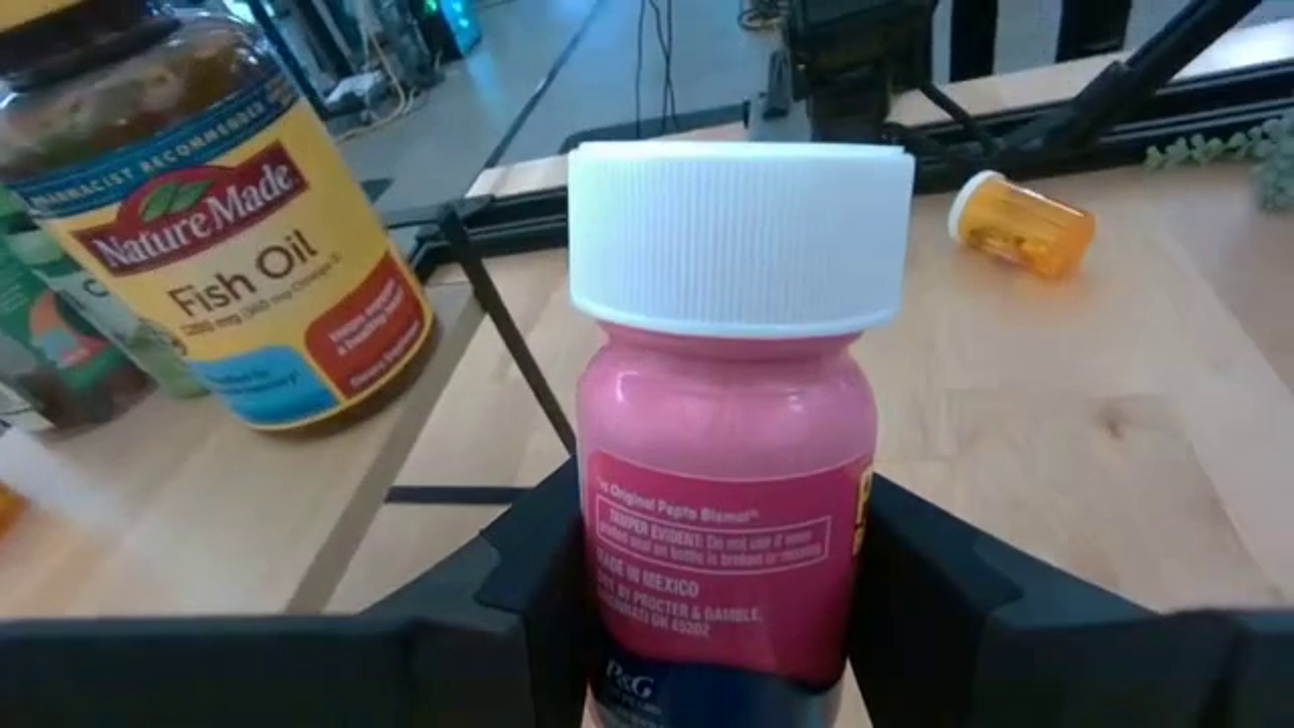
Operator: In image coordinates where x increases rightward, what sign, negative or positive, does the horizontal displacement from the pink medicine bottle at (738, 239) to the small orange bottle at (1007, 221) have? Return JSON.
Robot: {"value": "positive"}
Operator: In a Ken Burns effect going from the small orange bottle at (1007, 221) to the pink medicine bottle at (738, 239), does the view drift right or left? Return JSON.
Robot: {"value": "left"}
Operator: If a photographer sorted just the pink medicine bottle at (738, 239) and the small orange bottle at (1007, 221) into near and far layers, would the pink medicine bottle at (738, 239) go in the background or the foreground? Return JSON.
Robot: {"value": "the foreground"}
